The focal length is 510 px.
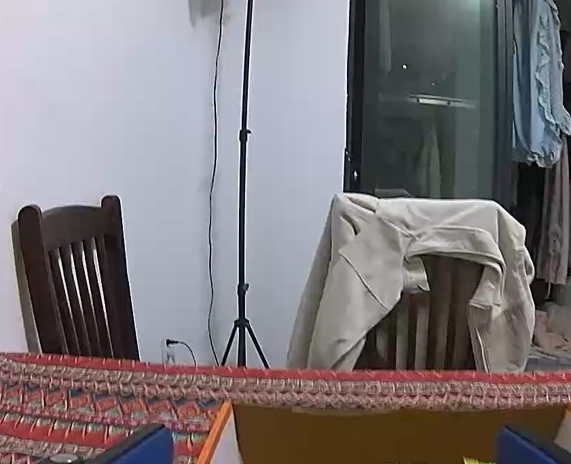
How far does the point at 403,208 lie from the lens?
3.961ft

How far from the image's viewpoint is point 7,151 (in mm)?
777

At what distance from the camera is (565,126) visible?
7.679 feet

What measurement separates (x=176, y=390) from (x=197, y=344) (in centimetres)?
118.2

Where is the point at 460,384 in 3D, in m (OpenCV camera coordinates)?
(0.230, 0.198, 0.621)

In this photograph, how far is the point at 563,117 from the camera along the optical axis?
234.7cm

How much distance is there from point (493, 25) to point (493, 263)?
51.28 inches

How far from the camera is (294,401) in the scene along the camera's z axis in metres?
0.589

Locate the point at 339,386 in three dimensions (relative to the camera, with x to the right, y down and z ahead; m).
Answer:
(0.068, 0.198, 0.630)

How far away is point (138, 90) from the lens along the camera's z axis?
132.7cm

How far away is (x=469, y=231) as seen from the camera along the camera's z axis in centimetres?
116.7

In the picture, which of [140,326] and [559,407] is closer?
[559,407]

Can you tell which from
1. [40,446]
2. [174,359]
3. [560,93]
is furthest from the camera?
[560,93]

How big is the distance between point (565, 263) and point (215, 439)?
3.148 m

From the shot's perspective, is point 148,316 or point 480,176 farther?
point 480,176

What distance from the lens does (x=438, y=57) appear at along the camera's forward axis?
2.002 meters

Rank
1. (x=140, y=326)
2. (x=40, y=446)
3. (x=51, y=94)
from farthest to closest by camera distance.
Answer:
(x=140, y=326), (x=51, y=94), (x=40, y=446)

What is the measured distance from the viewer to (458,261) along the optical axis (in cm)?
118.8

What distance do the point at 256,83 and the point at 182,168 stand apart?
45.2 centimetres

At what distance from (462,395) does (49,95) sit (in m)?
0.894

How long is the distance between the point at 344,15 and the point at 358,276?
117.1cm

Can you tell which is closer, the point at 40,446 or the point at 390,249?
the point at 40,446

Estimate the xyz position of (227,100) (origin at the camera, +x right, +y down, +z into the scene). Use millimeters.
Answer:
(-215, -484, 1817)
